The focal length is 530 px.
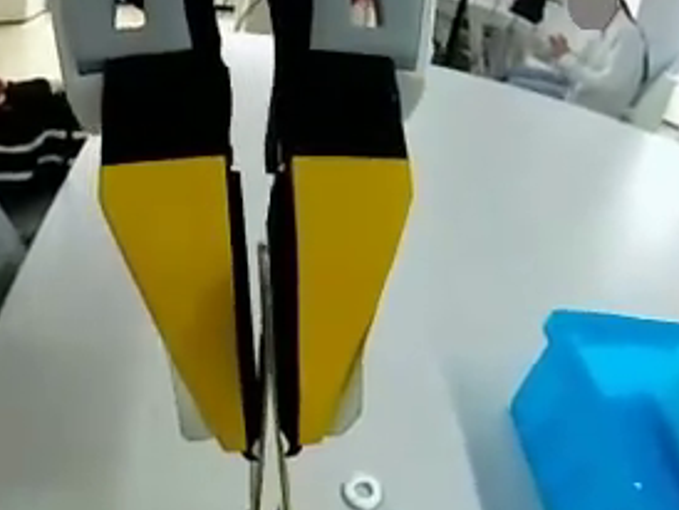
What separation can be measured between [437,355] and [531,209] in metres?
0.21

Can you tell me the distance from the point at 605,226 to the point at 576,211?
3.1 centimetres

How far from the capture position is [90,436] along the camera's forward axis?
0.17 meters

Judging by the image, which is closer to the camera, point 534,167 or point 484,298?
point 484,298

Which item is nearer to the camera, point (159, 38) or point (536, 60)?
point (159, 38)

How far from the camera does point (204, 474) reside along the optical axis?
168 mm

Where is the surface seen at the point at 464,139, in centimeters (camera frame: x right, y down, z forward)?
(12.5, -11.4, 50.2)

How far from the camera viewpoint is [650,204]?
20.54 inches

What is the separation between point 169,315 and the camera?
0.250 feet

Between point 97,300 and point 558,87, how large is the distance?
232.4 centimetres

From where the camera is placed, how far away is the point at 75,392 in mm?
179

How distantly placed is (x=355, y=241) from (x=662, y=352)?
22.8cm

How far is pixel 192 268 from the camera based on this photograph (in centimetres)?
7.7

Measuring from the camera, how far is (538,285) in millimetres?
319

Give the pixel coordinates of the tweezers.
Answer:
(266, 409)

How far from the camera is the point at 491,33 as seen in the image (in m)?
2.14

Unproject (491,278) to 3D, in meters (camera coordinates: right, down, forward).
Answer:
(0.094, 0.013, 0.313)

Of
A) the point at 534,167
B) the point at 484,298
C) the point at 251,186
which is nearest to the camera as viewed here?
the point at 484,298
